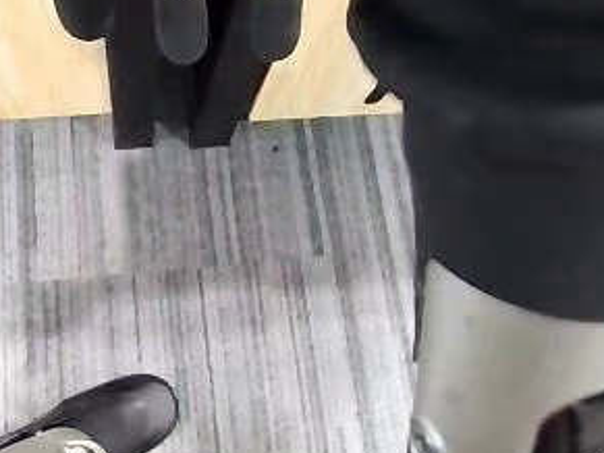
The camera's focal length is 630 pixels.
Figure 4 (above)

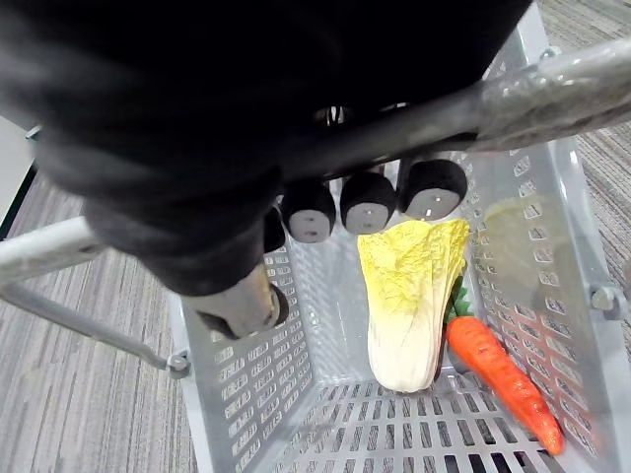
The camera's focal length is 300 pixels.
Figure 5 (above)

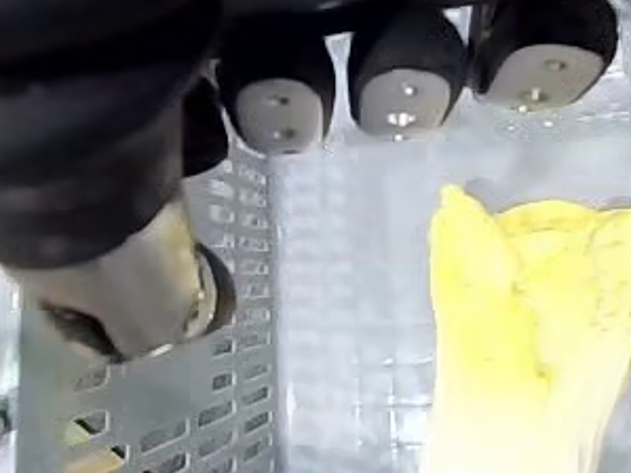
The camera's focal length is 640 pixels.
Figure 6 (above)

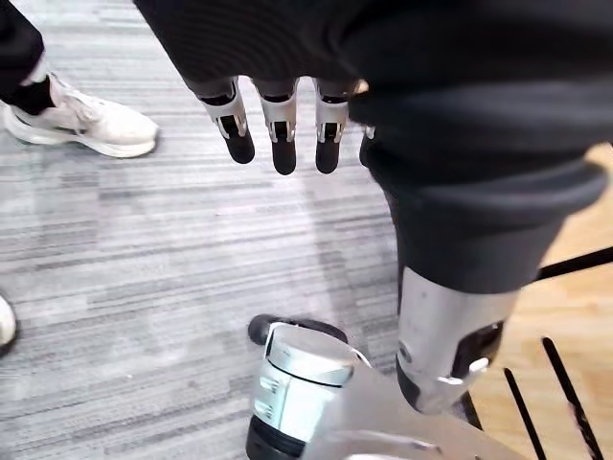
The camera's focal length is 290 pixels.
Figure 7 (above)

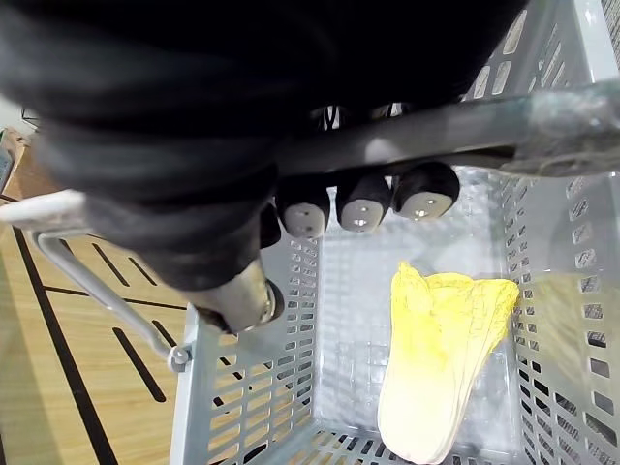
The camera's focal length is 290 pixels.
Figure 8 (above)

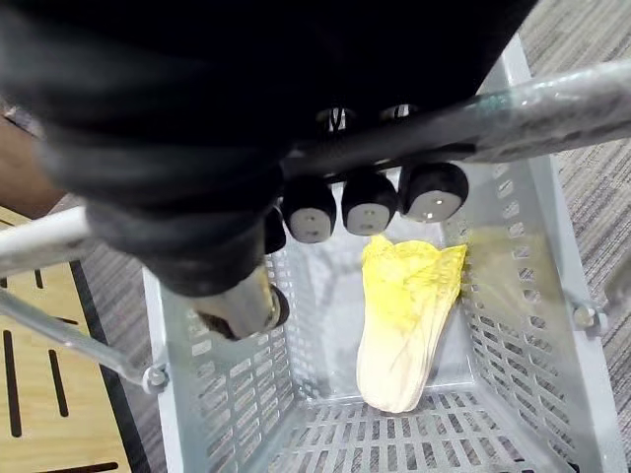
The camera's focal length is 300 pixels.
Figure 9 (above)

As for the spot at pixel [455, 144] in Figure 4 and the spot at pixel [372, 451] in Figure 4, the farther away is the spot at pixel [372, 451] in Figure 4.
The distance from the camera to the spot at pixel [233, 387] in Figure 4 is 68.6 cm.
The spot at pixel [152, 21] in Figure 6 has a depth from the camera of 5.5 cm.
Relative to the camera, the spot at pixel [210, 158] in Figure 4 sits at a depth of 75.9 cm.
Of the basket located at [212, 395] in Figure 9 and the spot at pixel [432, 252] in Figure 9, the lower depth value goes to the basket located at [212, 395] in Figure 9.
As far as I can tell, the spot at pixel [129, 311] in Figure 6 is 8.6 cm from the camera.
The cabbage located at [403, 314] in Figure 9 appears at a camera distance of 30.5 cm.
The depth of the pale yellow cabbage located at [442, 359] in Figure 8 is 23.8 cm.
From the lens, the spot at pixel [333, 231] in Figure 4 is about 75.9 cm away.
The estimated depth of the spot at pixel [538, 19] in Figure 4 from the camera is 5.7 cm.
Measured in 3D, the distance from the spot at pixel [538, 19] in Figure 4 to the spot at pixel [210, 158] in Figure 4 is 71.7 cm.
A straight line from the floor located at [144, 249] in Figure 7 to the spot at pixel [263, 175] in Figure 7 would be 32.1 cm long.
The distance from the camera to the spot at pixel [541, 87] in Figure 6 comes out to 8.8 cm.
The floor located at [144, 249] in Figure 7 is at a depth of 59.5 cm.
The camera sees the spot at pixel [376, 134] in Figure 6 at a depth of 9.6 cm.
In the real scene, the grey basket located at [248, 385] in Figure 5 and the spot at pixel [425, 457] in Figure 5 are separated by 15.2 cm, point to point.
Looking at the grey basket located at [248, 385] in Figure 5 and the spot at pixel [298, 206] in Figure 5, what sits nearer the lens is the spot at pixel [298, 206] in Figure 5.
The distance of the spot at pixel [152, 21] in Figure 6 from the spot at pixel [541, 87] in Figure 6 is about 5.6 cm.
